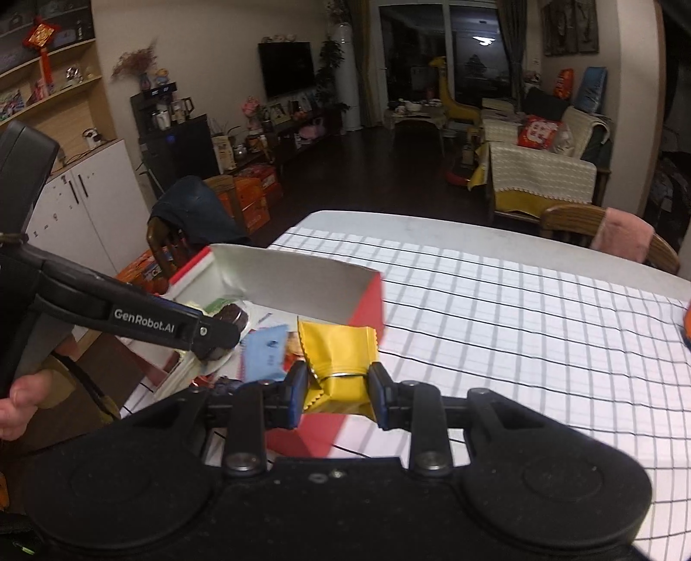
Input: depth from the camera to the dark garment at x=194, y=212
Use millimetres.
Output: It's roughly 892 mm from the lens.
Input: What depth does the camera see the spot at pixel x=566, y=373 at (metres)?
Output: Maybe 0.334 m.
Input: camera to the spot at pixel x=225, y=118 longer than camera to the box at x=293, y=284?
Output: yes
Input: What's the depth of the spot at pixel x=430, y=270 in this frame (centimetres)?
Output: About 52.7 cm.
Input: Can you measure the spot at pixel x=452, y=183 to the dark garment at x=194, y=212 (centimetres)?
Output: Best guess: 223.0 cm.
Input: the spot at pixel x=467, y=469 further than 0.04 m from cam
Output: yes
